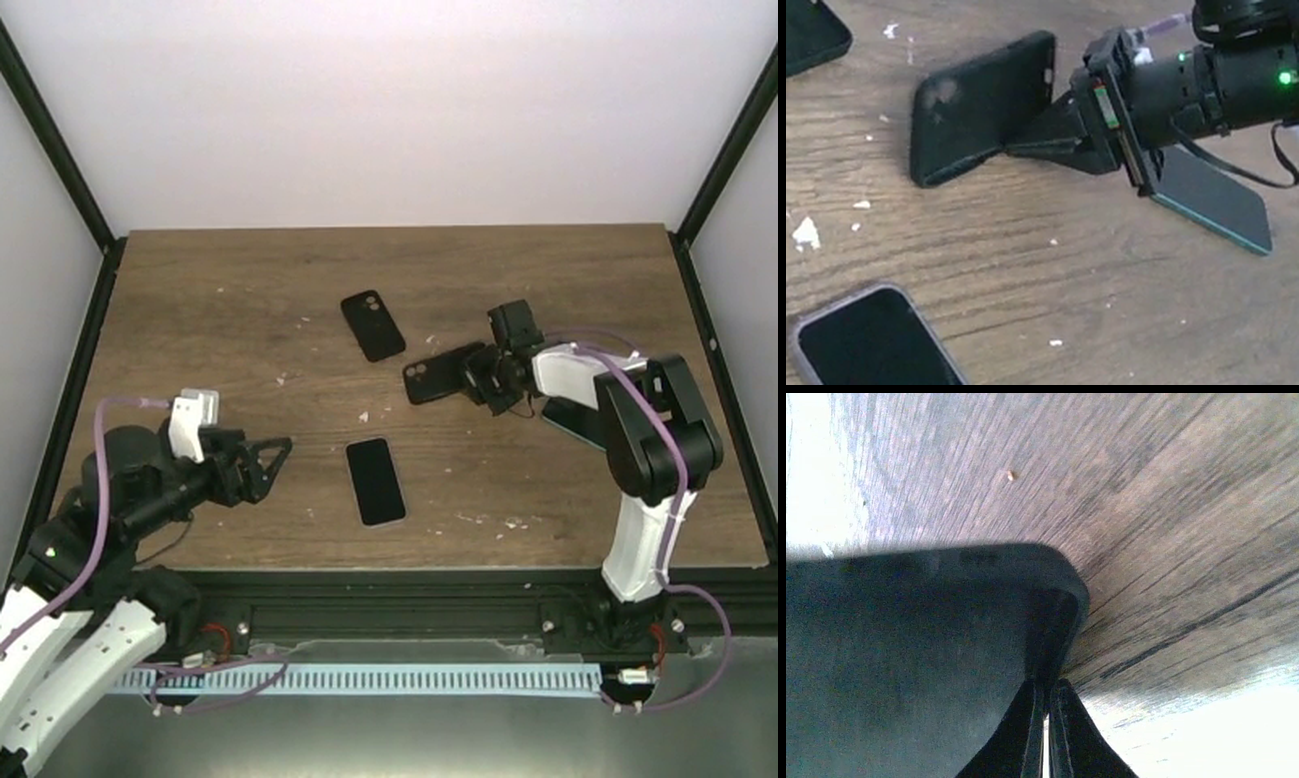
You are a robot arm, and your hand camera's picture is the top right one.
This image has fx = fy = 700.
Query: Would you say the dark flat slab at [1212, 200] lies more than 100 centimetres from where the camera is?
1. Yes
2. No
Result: 2.
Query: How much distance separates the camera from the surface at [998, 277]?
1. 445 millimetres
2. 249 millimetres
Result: 1.
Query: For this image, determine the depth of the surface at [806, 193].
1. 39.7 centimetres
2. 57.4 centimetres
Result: 1.
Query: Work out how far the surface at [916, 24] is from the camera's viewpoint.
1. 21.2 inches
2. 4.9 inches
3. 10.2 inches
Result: 1.
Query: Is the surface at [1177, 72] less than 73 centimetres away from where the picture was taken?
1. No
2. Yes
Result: 2.
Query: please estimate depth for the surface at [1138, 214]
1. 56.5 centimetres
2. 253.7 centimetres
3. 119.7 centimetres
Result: 1.
